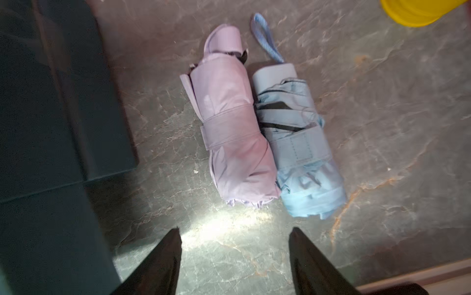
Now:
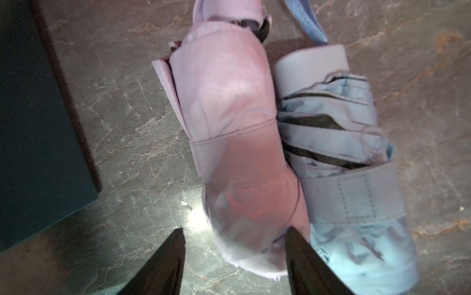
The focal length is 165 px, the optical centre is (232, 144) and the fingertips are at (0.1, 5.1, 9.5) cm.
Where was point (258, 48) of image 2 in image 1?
[240, 66]
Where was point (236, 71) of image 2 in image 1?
[228, 78]
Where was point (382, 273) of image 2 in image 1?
[320, 195]
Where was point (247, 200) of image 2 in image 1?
[236, 149]
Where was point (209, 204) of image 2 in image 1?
[213, 158]
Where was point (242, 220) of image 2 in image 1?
[234, 161]
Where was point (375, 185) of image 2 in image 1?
[310, 139]
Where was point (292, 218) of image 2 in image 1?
[262, 159]
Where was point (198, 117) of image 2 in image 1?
[207, 103]
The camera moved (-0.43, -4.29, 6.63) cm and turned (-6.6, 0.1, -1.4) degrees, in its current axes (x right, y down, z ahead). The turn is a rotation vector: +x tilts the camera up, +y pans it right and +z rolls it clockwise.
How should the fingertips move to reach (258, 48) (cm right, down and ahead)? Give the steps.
In image 1: (240, 66)
Lens distortion: small, but non-square pixels can throw off triangulation
Depth ≈ 9.4 cm
Right of the camera ≈ 1.5 cm
Down from the camera ≈ -5.1 cm
From the fingertips = (right, down, depth) − fingertips = (1.5, -5.1, 9.4) − (0.1, 5.1, 9.5) = (1.4, -10.2, -0.1) cm
Between the fingers? no
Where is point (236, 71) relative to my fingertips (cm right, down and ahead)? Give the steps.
In image 1: (228, 78)
Lens distortion: small, but non-square pixels can throw off triangulation
Depth ≈ 8.9 cm
Right of the camera ≈ 0.2 cm
Down from the camera ≈ -3.6 cm
From the fingertips = (right, down, depth) − fingertips = (0.2, -3.6, 8.9) − (0.1, 5.1, 9.5) = (0.1, -8.7, -0.6) cm
Between the fingers? no
